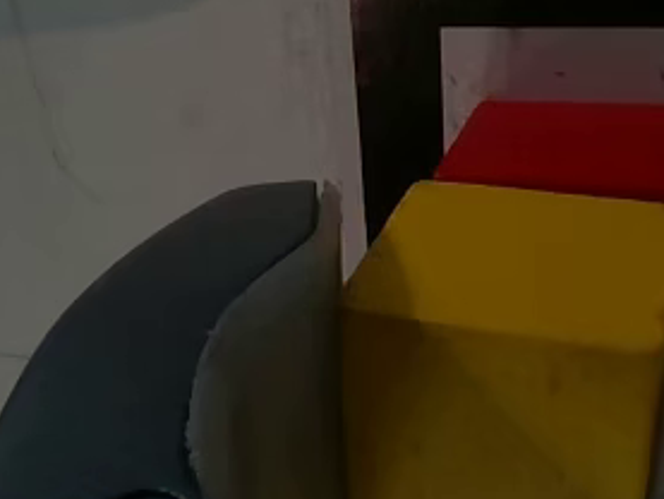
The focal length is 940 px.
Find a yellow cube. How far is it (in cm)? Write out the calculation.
Position in the image: (511, 365)
Edge pixels: (342, 361), (662, 388)
Size in the image = √((662 - 342)² + (388 - 361)²) = 321 px
Actual size ≈ 3.6 cm
Distance = focal length · actual size / size in the image = 940 · 3.6 / 321 = 10.5 cm
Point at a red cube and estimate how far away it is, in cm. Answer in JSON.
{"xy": [574, 149], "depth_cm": 15.8}
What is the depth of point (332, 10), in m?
0.19
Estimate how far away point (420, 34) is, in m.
0.18
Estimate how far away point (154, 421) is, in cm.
7.9
